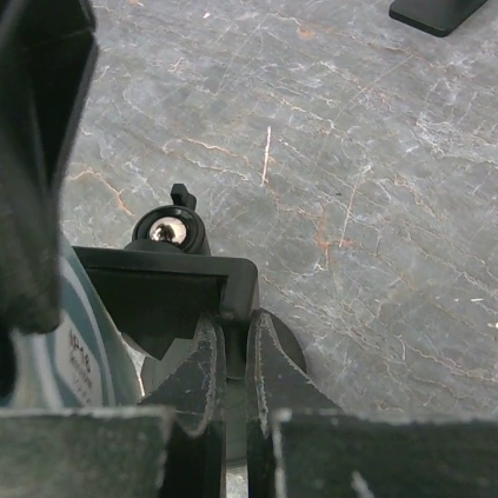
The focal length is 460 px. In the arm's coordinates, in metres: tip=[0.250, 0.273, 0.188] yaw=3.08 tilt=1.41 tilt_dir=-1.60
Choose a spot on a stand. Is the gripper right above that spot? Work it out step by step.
Stand: at (166, 297)
Spot straight below the gripper: (240, 326)
Error right in the image: about -0.021 m
Error up in the image: about 0.007 m
Image right, in the arm's axes = (cos(yaw), sin(yaw)) = (cos(3.08), sin(3.08)) = (-0.998, 0.062)
Image up, in the arm's axes = (-sin(yaw), cos(yaw)) = (-0.062, -0.998)
Move = error right * image right + error up * image up = -0.021 * (-0.998, 0.062) + 0.007 * (-0.062, -0.998) = (0.021, -0.008) m
Goal = tip + move = (0.250, 0.273) + (0.021, -0.008) = (0.271, 0.265) m
Distance to move = sqrt(0.021^2 + (-0.008)^2) = 0.022 m
Lined up (within 0.02 m)? 0.022 >= 0.02, so no
